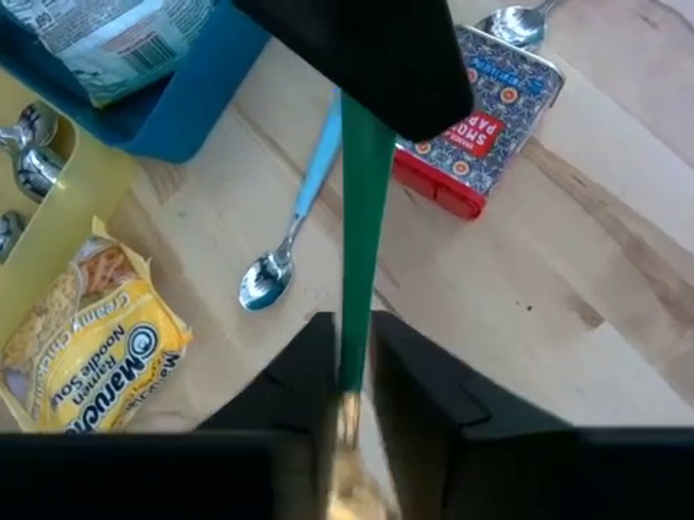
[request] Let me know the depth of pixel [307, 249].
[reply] That's 0.303 meters.
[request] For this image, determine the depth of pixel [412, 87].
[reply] Around 0.071 meters.
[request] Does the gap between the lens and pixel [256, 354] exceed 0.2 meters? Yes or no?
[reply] Yes.
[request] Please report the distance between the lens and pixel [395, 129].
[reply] Approximately 0.075 meters.
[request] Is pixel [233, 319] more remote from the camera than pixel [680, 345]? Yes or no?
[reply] Yes.
